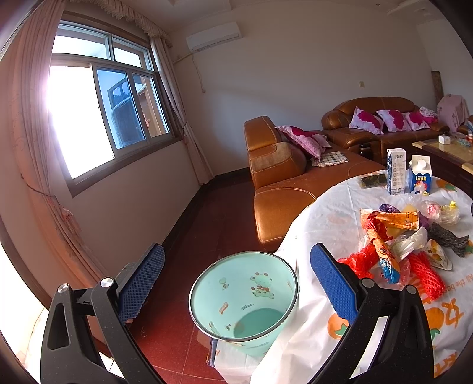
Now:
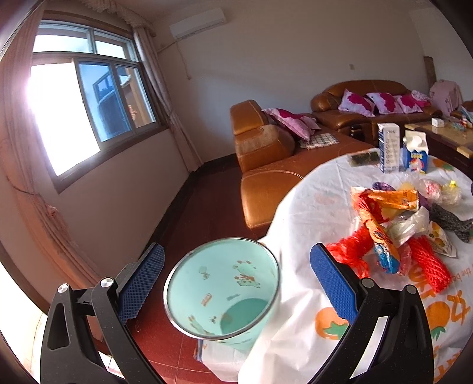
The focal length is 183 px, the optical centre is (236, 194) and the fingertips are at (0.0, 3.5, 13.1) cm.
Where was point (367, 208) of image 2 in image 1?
[374, 228]
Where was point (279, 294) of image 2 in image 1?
[297, 302]
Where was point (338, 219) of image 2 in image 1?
[348, 237]
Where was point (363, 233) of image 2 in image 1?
[370, 250]
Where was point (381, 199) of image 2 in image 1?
[386, 220]
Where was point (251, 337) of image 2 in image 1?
[268, 341]
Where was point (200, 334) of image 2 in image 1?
[222, 337]
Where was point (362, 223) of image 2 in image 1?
[370, 241]
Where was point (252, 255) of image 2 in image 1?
[270, 268]
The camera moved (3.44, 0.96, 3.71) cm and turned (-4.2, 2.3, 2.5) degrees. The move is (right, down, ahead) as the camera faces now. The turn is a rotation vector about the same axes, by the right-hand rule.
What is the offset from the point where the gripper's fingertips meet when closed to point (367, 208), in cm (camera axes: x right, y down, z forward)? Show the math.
In image 1: (374, 228)
Lens distortion: too large to triangulate
Depth ≈ 21.4 cm
Right of the camera ≈ 18.9 cm
Down from the camera ≈ 2.1 cm
Offset = (right, down, depth) − fingertips = (18.9, 2.1, 21.4) − (0.0, 3.5, 13.1) = (18.9, -1.4, 8.3) cm
Between the fingers? no
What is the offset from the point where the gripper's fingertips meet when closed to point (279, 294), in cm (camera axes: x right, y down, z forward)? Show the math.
In image 1: (297, 302)
Lens distortion: too large to triangulate
Depth ≈ 23.5 cm
Right of the camera ≈ 6.3 cm
Down from the camera ≈ 14.7 cm
Offset = (right, down, depth) − fingertips = (6.3, 14.7, 23.5) − (0.0, 3.5, 13.1) = (6.3, 11.2, 10.4) cm
Between the fingers? no
